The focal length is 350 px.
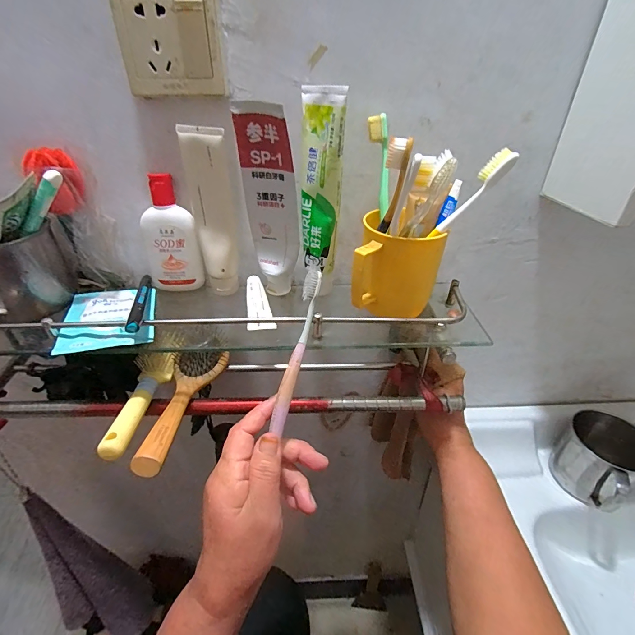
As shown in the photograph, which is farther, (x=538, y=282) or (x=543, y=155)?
(x=538, y=282)

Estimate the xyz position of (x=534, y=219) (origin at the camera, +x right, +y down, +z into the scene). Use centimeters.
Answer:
(25.4, -11.5, 41.7)

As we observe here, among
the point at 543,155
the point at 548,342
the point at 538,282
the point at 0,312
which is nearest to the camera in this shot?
the point at 0,312

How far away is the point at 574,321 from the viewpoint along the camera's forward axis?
508 millimetres

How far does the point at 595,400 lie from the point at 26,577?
1.603 metres

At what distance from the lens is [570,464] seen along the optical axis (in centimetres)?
53.1

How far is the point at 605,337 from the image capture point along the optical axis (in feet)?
1.725

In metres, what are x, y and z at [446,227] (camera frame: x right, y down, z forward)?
(0.115, -0.081, 0.316)

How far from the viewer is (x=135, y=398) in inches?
14.04

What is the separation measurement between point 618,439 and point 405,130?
52.0 centimetres

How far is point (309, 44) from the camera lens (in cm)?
31.8

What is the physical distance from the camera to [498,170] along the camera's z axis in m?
0.281

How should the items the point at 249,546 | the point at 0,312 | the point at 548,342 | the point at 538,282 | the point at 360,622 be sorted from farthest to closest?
the point at 360,622, the point at 548,342, the point at 538,282, the point at 0,312, the point at 249,546

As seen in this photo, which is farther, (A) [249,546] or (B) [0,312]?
(B) [0,312]

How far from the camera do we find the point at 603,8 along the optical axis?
0.314 metres

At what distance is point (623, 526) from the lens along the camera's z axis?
21.31 inches

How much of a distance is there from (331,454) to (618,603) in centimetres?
45.8

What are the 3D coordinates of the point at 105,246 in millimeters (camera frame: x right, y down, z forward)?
(-249, -82, 399)

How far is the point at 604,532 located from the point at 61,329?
2.578 ft

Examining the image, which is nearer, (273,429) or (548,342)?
(273,429)

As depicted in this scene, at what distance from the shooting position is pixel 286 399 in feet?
1.012

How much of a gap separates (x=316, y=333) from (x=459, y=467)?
0.222m

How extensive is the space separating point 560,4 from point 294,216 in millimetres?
297
